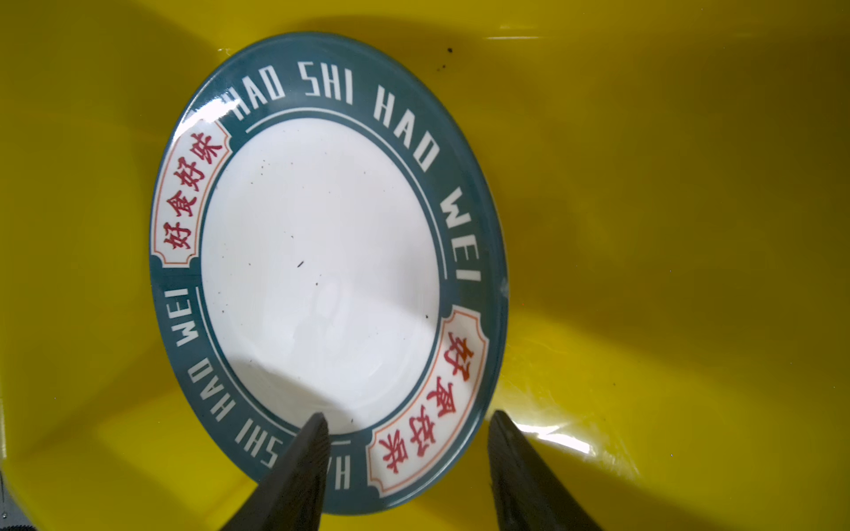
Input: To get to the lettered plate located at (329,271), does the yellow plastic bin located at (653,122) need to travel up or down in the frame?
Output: Down.
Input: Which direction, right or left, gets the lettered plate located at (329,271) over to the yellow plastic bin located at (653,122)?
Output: Right.
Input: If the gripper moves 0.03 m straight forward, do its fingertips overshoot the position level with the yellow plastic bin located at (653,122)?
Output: No.
